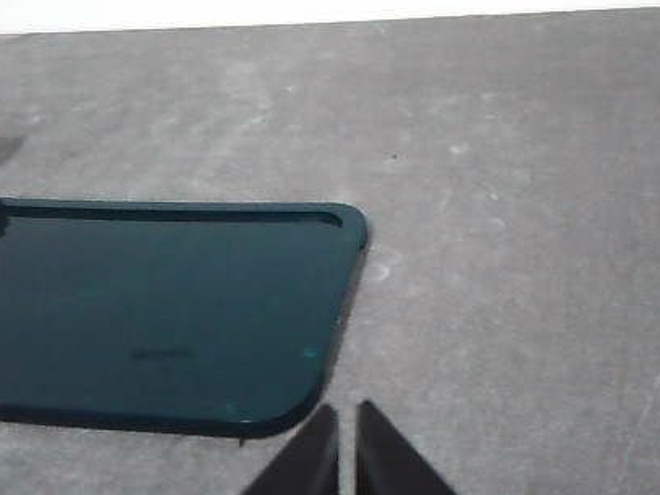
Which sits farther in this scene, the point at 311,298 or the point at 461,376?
the point at 311,298

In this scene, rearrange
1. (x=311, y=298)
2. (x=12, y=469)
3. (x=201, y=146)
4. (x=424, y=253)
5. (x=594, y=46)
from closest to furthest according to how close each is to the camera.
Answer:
(x=12, y=469) < (x=311, y=298) < (x=424, y=253) < (x=201, y=146) < (x=594, y=46)

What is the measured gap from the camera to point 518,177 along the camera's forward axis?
0.424 m

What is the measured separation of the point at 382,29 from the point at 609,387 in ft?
1.574

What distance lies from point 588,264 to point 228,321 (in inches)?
6.77

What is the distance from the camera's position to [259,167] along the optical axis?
0.468m

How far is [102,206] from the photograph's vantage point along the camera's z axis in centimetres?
43.6

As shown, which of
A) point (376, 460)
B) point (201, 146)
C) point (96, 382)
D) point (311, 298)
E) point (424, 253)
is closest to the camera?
point (376, 460)

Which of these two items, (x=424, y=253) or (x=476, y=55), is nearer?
(x=424, y=253)

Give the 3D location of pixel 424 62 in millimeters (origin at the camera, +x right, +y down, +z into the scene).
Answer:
(78, -152, 598)

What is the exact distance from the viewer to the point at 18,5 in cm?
76.3

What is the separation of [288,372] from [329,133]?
0.242 meters

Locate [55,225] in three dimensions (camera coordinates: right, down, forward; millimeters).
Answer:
(-158, -13, 425)

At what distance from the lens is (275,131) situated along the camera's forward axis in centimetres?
51.2

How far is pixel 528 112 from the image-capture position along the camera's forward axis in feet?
1.628

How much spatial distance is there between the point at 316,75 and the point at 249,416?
382mm

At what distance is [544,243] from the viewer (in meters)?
0.365

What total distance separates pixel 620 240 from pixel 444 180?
0.109m

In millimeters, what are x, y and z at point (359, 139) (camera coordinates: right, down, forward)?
(20, -72, 488)

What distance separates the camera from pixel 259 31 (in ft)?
2.342

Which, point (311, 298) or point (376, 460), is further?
point (311, 298)

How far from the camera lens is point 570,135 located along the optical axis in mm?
462

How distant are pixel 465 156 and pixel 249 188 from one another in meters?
0.135
